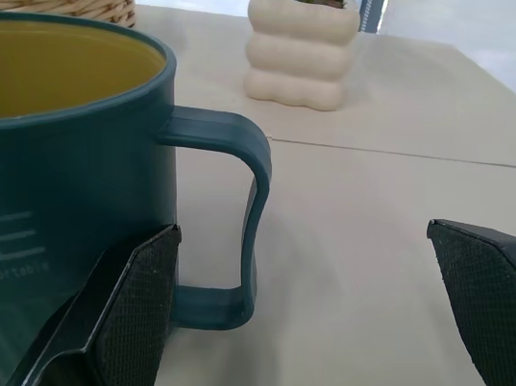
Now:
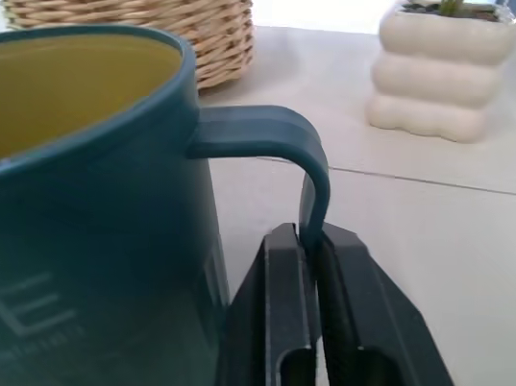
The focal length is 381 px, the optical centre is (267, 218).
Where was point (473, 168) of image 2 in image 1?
[331, 130]
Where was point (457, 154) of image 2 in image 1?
[320, 119]
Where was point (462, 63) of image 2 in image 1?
[318, 42]
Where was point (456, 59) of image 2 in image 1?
[313, 38]
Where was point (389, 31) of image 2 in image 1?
[256, 11]
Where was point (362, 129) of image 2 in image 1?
[241, 100]
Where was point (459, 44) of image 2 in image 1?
[314, 26]
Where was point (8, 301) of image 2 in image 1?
on the gripper
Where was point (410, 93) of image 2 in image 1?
[279, 68]
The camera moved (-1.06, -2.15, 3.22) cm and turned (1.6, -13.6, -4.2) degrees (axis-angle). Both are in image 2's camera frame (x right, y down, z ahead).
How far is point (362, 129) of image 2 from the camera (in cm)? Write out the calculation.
Match in image 1: (241, 100)
Lens distortion: small
Without the rotation = (241, 100) rotated by (-1.6, 13.6, 4.2) degrees = (340, 112)
Disparity in x = 340 - 362 = -22 px
Pixels from centre = 340 - 267 = 73 px
Depth = (focal length * move right - pixels from centre * move ahead) / disparity = (381 * (-1.06) - 73 * 3.22) / (-22) = (-403.86 - 235.06) / (-22) = -638.92 / (-22) = 29.0 cm
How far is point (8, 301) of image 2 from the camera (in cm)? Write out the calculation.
Match in image 1: it moves with the camera, so can't triangulate
Estimated depth: about 6.1 cm
